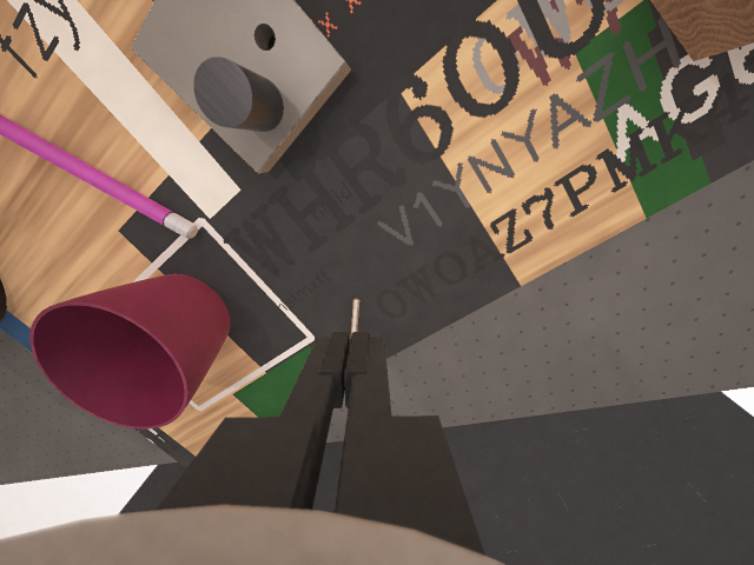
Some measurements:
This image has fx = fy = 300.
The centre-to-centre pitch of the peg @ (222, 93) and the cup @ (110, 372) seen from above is 0.124 meters.
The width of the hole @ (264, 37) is 0.008 meters.
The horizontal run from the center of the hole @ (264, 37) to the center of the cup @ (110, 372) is 0.145 meters.
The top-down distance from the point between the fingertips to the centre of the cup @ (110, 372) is 0.103 meters.
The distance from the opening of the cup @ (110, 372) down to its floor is 0.048 meters.
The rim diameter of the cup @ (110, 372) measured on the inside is 0.066 meters.
